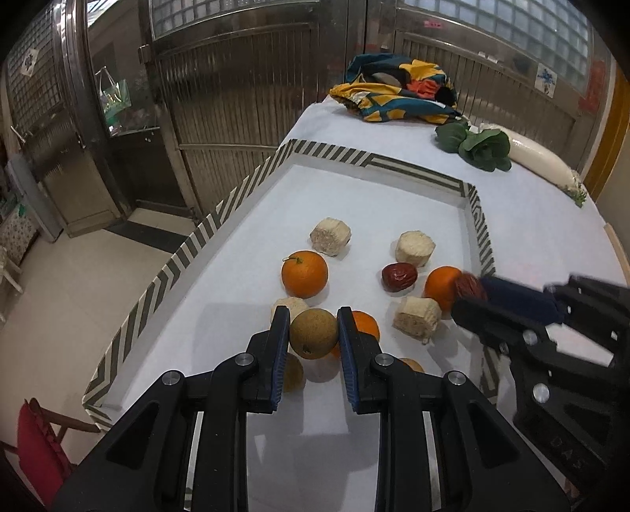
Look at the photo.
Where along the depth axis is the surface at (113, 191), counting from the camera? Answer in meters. 1.250
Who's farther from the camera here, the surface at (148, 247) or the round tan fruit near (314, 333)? surface at (148, 247)
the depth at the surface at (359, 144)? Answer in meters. 0.340
